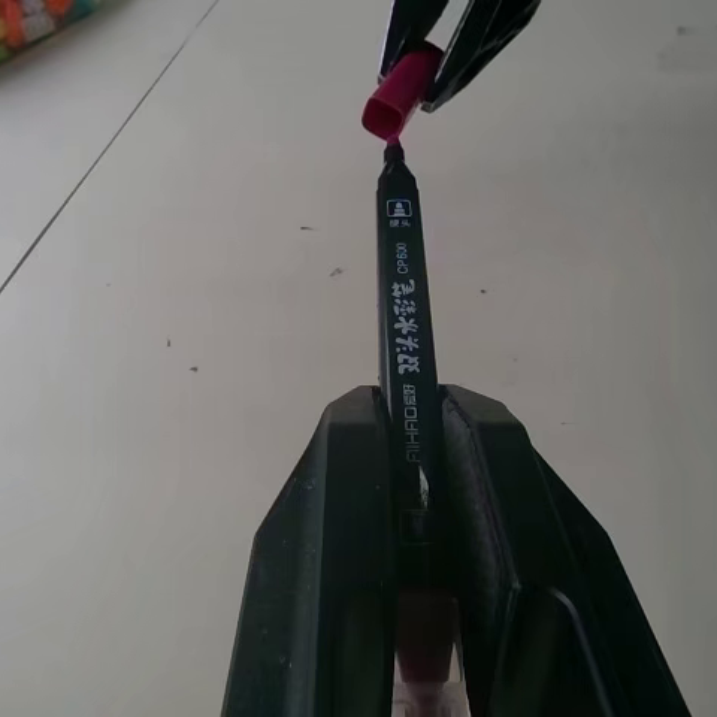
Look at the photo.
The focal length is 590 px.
Jaw opening for the cap? Report lengths in millimeters. Answer: about 10 millimetres
depth from camera for the marker
Report lengths in millimeters. Answer: about 99 millimetres
